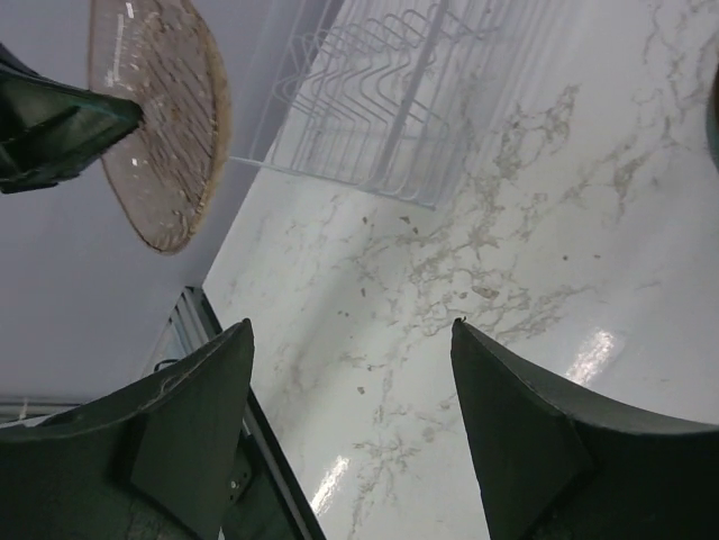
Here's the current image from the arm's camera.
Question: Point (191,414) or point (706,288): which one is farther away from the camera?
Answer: Point (706,288) sits farther back.

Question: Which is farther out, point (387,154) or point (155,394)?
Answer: My answer is point (387,154).

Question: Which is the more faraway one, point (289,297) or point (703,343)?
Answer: Point (289,297).

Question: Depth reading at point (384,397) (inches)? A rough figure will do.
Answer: About 17 inches.

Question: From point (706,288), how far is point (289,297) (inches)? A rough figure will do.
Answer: Roughly 17 inches in a straight line.

